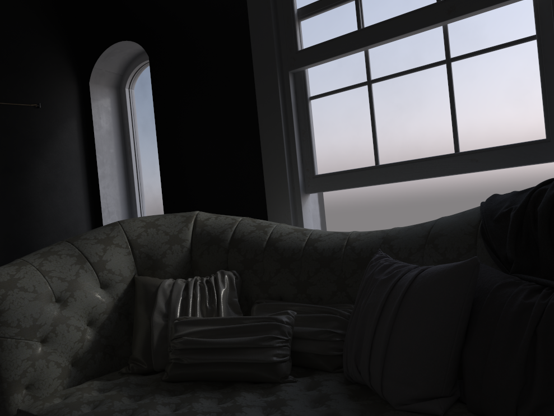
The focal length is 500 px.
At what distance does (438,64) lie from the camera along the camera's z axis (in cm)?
245

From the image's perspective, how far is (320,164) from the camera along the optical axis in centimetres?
291

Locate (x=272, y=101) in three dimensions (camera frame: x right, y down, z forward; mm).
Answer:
(-26, -633, 2964)

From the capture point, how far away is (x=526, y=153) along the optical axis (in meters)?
2.21

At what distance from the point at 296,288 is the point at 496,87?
1.30 metres

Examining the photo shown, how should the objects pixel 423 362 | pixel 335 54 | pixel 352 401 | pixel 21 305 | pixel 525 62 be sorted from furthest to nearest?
pixel 335 54
pixel 525 62
pixel 21 305
pixel 352 401
pixel 423 362

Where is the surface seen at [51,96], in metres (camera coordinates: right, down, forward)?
(-1.88, -0.93, 4.18)

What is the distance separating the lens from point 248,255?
93.7 inches

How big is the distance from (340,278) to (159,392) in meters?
0.84

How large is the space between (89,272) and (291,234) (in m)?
0.96

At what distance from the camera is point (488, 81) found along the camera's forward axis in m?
2.32

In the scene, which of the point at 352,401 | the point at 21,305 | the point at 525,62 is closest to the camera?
the point at 352,401

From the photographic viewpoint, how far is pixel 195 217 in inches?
103

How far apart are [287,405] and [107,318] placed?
1084mm

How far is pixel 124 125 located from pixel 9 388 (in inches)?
120

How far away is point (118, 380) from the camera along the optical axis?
6.60 ft

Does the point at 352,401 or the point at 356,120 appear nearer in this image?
the point at 352,401

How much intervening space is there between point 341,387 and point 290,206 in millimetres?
1396

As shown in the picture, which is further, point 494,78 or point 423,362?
point 494,78

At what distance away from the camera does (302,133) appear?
2.94m

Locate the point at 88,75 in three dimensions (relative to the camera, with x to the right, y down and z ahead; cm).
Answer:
(-164, -115, 437)

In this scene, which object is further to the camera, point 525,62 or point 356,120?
point 356,120

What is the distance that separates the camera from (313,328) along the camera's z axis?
1919mm
